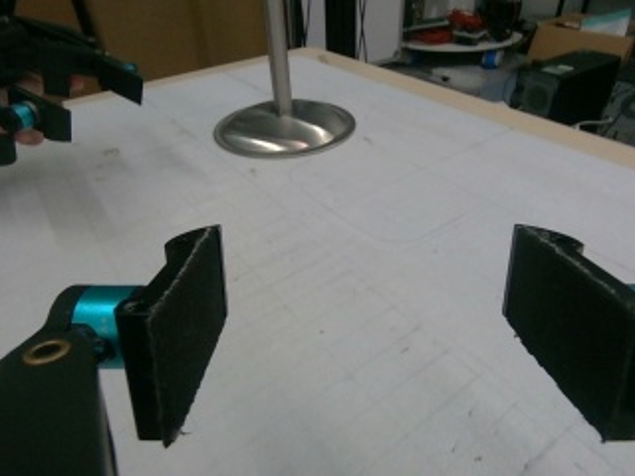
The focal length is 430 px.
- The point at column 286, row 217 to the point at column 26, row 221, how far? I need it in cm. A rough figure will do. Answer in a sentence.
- Between the point at column 286, row 217 and the point at column 26, row 221, the distance is 20 centimetres.
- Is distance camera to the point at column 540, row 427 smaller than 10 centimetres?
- No
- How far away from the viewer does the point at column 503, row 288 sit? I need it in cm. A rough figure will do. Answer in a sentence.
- The point at column 503, row 288 has a depth from the camera of 25 centimetres.
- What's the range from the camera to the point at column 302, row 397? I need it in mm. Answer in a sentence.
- The depth of the point at column 302, row 397 is 201 millimetres.
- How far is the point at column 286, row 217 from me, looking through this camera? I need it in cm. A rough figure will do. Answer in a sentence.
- The point at column 286, row 217 sits 32 centimetres from the camera.
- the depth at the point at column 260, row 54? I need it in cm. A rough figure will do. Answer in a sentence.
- The distance from the camera to the point at column 260, row 54 is 201 centimetres.
